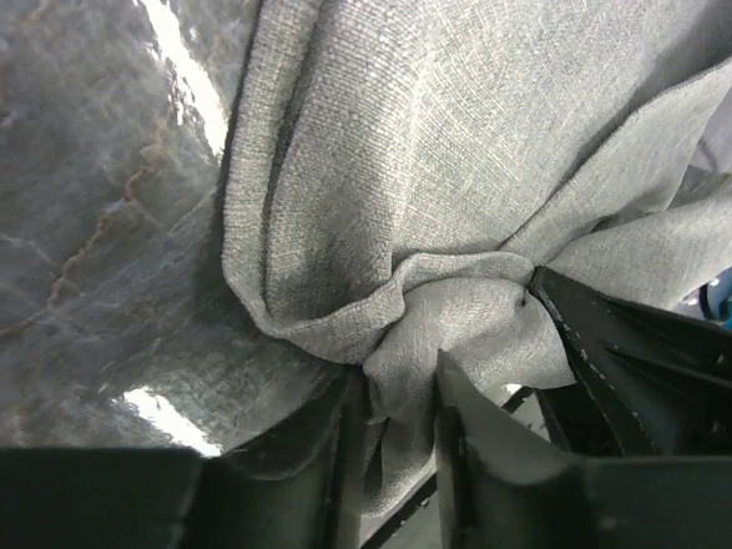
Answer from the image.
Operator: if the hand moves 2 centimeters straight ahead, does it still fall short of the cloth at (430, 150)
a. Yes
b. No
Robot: a.
